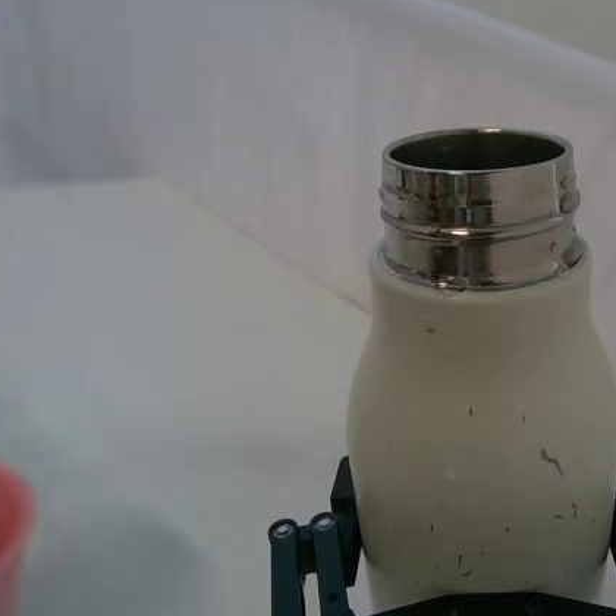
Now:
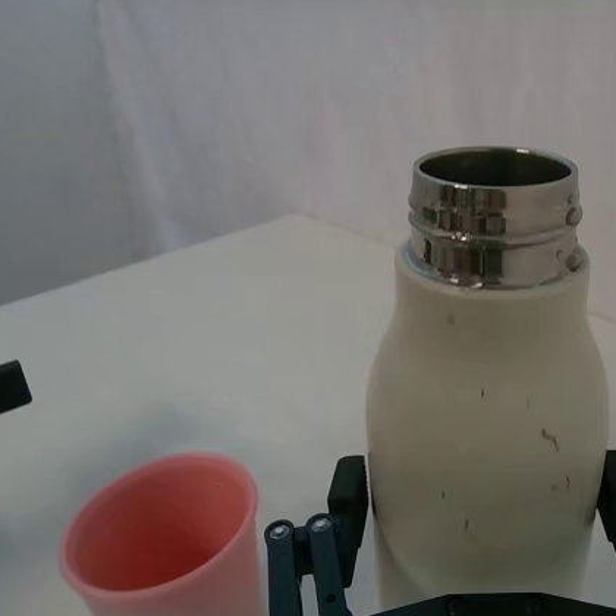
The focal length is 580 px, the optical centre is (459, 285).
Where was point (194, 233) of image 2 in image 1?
[33, 167]
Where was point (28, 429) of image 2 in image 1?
out of view
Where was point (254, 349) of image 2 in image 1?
[76, 327]
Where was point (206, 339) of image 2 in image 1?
[19, 304]
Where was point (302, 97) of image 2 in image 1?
[194, 66]
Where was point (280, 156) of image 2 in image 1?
[156, 117]
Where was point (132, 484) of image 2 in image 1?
out of view
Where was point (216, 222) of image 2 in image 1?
[63, 162]
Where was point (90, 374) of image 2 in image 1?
out of view
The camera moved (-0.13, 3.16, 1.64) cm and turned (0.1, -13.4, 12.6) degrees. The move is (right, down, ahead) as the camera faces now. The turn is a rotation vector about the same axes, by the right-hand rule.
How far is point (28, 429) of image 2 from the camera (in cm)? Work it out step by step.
Match in image 1: out of view, so can't triangulate
Depth ≈ 39.3 cm
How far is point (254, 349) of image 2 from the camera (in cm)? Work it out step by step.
Match in image 1: (76, 327)
Lens distortion: small
Without the rotation = (76, 327) rotated by (-0.1, 13.4, -12.6) degrees = (262, 383)
Parallax in y = 383 − 349 = 34 px
Pixels from centre = 383 − 285 = 98 px
Depth = (focal length × move down − pixels from centre × move ahead) / parallax = (580 × 3.16 − 98 × 1.64) / 34 = (1832.8 − 160.72) / 34 = 1672.08 / 34 = 49.2 cm
